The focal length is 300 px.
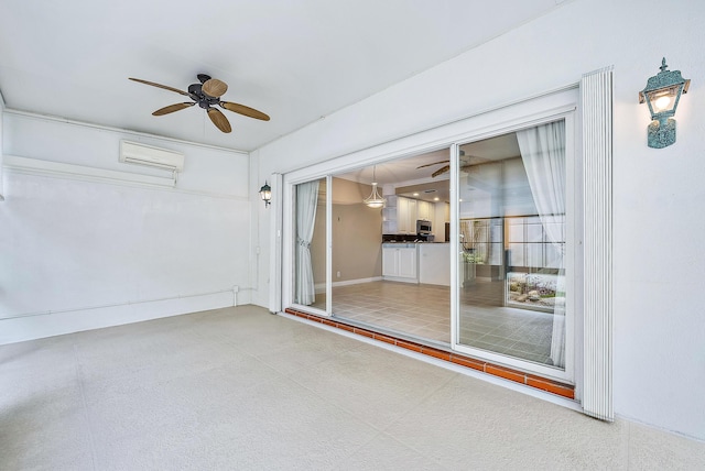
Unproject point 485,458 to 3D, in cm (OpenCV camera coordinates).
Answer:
(71, 120, 161)

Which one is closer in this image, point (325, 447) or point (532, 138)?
point (325, 447)

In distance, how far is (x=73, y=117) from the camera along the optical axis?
3994 millimetres

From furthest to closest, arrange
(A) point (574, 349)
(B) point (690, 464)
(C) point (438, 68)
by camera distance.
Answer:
(C) point (438, 68), (A) point (574, 349), (B) point (690, 464)

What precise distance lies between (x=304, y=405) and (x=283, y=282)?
117 inches

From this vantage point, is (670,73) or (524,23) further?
(524,23)

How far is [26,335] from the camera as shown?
3719 millimetres

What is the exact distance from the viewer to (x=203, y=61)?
282 centimetres

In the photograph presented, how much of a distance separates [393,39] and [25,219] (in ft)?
15.9

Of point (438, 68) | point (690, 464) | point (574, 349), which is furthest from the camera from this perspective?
point (438, 68)

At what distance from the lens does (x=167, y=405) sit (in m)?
2.18

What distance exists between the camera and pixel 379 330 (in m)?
3.65

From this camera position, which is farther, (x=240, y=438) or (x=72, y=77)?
(x=72, y=77)

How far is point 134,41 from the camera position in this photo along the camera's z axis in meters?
2.53

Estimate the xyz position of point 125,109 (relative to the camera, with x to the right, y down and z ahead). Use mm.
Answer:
(-2881, -1597, 3789)

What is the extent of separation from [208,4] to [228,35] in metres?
0.33

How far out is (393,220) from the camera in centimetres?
845

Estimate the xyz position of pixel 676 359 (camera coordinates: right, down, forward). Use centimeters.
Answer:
(193, 74, 178)

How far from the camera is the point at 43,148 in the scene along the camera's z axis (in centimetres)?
392

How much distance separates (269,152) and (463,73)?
138 inches

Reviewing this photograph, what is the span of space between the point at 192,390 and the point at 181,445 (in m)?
0.72

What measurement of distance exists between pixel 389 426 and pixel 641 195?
2.17 meters

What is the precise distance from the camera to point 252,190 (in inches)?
223
